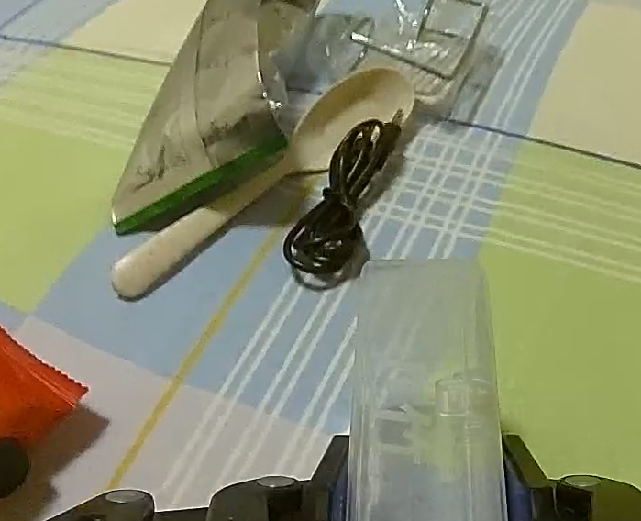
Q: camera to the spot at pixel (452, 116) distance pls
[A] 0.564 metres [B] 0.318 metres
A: B
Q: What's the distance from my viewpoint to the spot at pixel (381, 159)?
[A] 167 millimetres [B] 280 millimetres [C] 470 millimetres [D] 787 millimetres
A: B
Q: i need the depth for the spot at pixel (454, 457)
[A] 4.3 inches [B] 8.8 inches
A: A
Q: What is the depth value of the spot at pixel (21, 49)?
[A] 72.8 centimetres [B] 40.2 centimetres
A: B
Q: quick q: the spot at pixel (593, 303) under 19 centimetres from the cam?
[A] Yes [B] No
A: B
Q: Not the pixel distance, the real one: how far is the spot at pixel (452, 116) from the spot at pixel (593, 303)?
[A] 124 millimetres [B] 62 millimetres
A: A
